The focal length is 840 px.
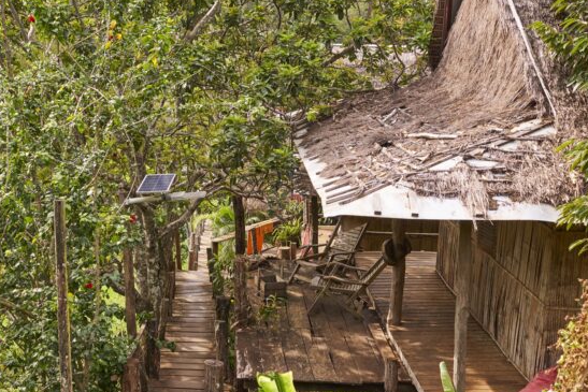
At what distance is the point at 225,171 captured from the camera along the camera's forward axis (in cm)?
1010

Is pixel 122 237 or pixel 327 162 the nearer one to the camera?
pixel 122 237

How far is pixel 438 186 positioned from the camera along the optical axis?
686 cm

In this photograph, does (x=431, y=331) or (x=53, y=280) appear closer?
(x=53, y=280)

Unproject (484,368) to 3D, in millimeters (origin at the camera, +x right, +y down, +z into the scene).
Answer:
(1987, 1821, 8955)

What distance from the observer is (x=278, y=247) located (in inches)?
608

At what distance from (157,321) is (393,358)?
3.22 metres

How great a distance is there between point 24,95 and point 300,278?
5.12 meters

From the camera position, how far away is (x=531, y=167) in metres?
7.12

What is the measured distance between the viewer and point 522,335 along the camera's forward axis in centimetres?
876

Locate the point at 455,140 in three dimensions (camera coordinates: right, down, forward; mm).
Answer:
(1457, -502, 7895)

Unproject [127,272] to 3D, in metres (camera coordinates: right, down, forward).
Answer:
(-1.83, 0.84, 9.10)

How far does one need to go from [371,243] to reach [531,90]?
7856 mm

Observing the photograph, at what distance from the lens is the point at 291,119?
36.4 ft

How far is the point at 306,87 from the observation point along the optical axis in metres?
10.9

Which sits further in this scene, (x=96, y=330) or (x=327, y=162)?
(x=327, y=162)

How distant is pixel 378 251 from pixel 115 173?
642cm

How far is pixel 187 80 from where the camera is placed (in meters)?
9.67

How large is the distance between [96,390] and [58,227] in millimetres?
2950

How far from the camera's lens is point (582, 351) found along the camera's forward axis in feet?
13.9

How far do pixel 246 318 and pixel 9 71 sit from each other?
4460mm
